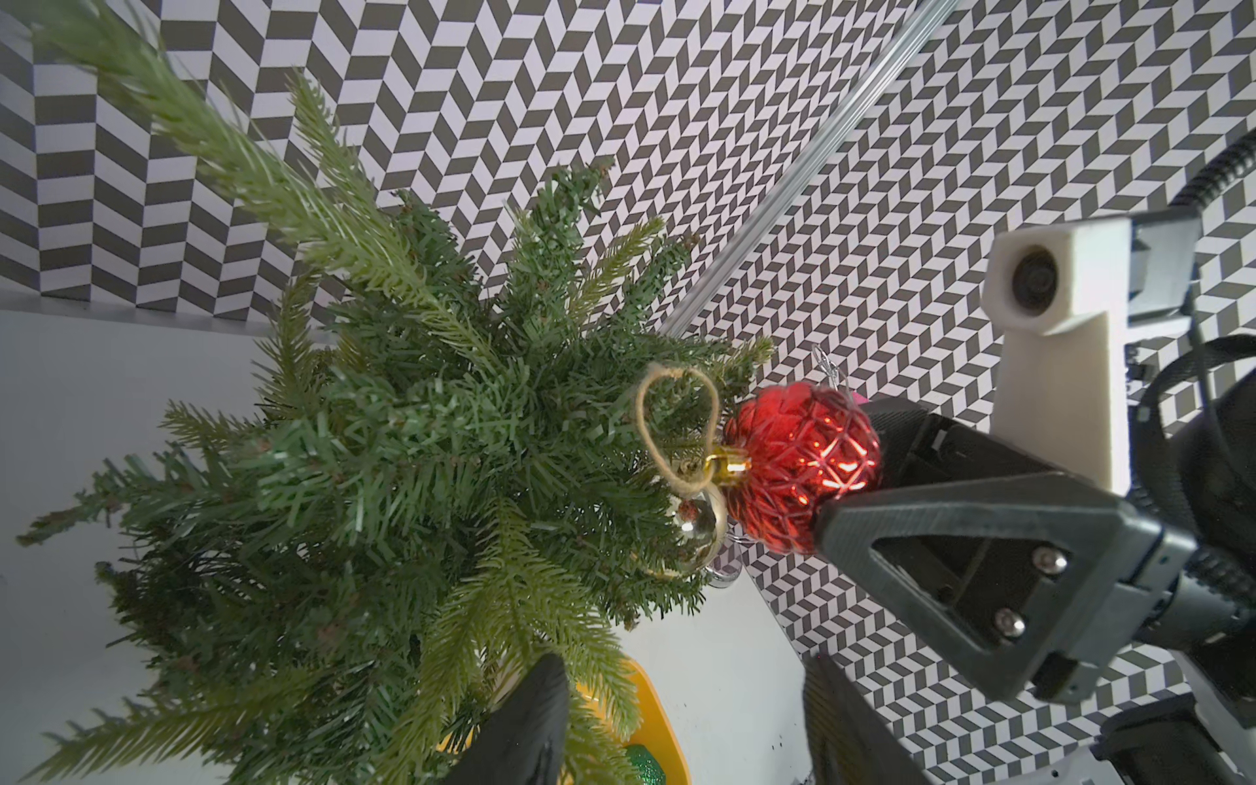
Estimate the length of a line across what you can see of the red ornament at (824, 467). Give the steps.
Real size ≈ 4.0 cm
Edges: (745, 470), (881, 465)
Apparent size = √((881 − 745)² + (470 − 465)²) = 136 px
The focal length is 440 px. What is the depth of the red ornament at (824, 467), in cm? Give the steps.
Depth = focal length × real size ÷ apparent size = 440 × 4.0 ÷ 136 = 12.9 cm
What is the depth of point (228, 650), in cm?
15.6
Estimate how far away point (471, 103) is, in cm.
41.1
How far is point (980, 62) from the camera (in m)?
0.609
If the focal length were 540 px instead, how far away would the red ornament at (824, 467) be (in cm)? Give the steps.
Depth = focal length × real size ÷ apparent size = 540 × 4.0 ÷ 136 = 15.9 cm
